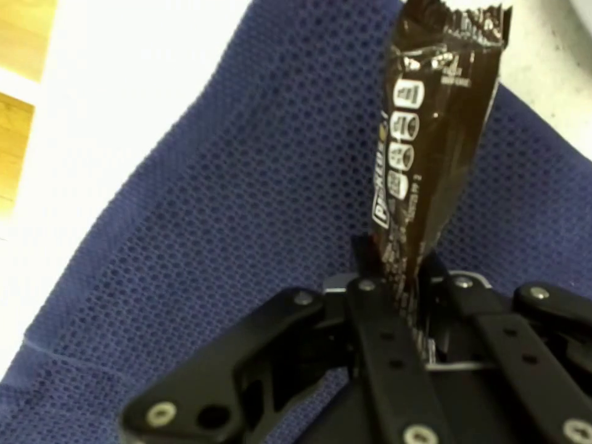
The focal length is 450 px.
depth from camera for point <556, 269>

22.4 centimetres

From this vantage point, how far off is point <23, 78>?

23.7 centimetres

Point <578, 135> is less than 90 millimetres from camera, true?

No

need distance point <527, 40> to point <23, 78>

24.3 centimetres

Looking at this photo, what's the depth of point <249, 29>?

17.3 centimetres

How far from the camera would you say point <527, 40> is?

18.1 centimetres

